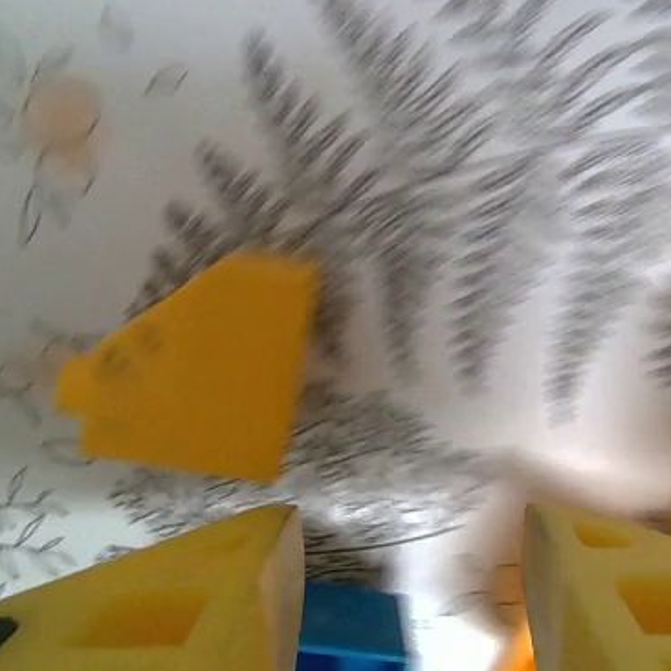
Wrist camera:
Listing the blue brick located at (367,640) and the yellow lego located at (193,391) by position from left to right, someone accidentally reversed the order. Which ended up last, the blue brick located at (367,640) or the yellow lego located at (193,391)? Answer: The yellow lego
If paper is unrolled rightward across the image from beyond both, which of the yellow lego located at (193,391) or the blue brick located at (367,640) vanishes under it second? Answer: The blue brick
